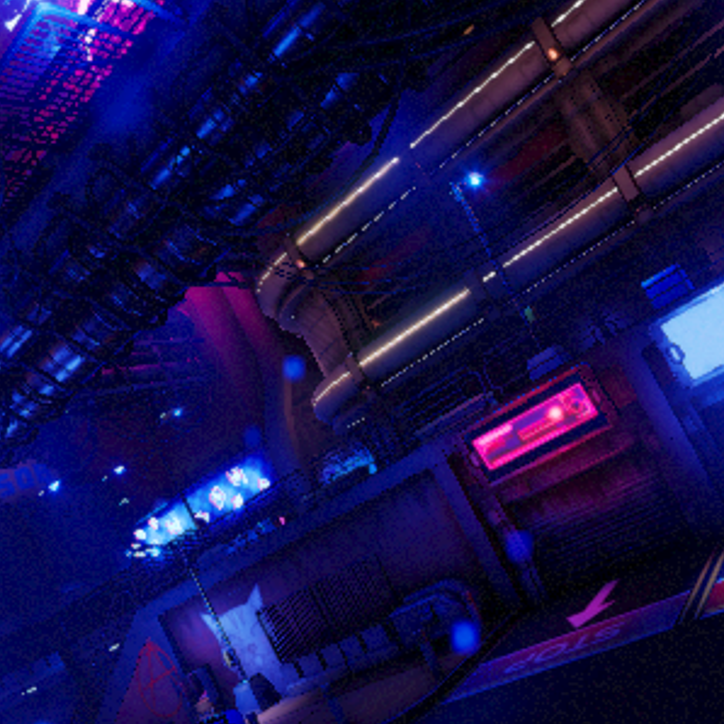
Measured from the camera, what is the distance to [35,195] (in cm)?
1630

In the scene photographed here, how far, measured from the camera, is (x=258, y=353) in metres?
41.3

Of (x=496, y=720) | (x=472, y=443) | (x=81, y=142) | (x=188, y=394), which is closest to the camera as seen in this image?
(x=496, y=720)

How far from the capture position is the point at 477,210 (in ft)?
83.3

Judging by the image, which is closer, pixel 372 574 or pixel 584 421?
pixel 584 421

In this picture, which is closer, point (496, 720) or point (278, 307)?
point (496, 720)

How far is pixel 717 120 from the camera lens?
20.7 metres

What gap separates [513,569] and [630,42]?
48.1 ft

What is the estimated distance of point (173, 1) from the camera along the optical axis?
1386 centimetres

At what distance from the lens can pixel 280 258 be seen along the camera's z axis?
2804 cm

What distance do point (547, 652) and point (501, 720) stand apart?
289 cm

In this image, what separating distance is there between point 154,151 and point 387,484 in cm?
967

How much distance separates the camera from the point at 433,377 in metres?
26.5

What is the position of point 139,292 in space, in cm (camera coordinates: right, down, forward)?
(-507, -145, 1827)

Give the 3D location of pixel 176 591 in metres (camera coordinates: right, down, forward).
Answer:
(-6.11, 7.63, 24.75)

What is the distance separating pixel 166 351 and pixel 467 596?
26392 mm

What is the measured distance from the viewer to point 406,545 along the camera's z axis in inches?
806

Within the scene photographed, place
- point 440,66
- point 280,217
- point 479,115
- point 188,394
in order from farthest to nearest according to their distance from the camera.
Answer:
point 188,394
point 280,217
point 440,66
point 479,115

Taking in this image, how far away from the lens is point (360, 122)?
15.7m

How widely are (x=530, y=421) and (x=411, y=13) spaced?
28.7 feet

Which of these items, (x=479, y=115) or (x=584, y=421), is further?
(x=479, y=115)

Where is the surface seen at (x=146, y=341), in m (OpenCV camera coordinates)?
(-10.25, -0.73, 37.80)

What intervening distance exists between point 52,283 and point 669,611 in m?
14.3
